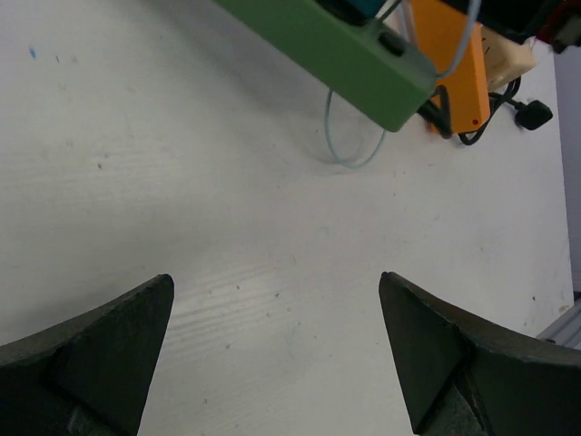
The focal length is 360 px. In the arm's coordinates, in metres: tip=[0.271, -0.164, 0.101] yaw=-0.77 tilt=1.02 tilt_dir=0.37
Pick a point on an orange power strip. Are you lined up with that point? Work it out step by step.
Orange power strip: pixel (440, 24)
Spot straight below the gripper: (197, 263)
Offset right in the image ≈ 0.194 m
Offset up in the image ≈ 0.201 m
Image right, in the arm's axes = (cos(yaw), sin(yaw)) = (cos(-0.77), sin(-0.77)) = (0.718, -0.696)
Image up, in the arm's axes = (-sin(yaw), cos(yaw)) = (0.696, 0.718)
Move = offset right × image right + offset up × image up = 0.194 × (0.718, -0.696) + 0.201 × (0.696, 0.718) = (0.279, 0.009) m
Goal = tip + move = (0.271, -0.164) + (0.279, 0.009) = (0.550, -0.155) m
Distance to move = √(0.279² + 0.009²) = 0.279 m
Lined up (within 0.02 m)? 0.279 ≥ 0.02, so no
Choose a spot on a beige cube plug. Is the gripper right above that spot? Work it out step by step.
Beige cube plug: pixel (509, 59)
Spot straight below the gripper: (197, 263)
Offset right in the image ≈ 0.309 m
Offset up in the image ≈ 0.202 m
Image right, in the arm's axes = (cos(yaw), sin(yaw)) = (cos(-0.77), sin(-0.77)) = (0.718, -0.696)
Image up, in the arm's axes = (-sin(yaw), cos(yaw)) = (0.696, 0.718)
Move = offset right × image right + offset up × image up = 0.309 × (0.718, -0.696) + 0.202 × (0.696, 0.718) = (0.362, -0.070) m
Goal = tip + move = (0.271, -0.164) + (0.362, -0.070) = (0.633, -0.234) m
Distance to move = √(0.362² + (-0.070)²) = 0.369 m
Lined up (within 0.02 m)? 0.369 ≥ 0.02, so no
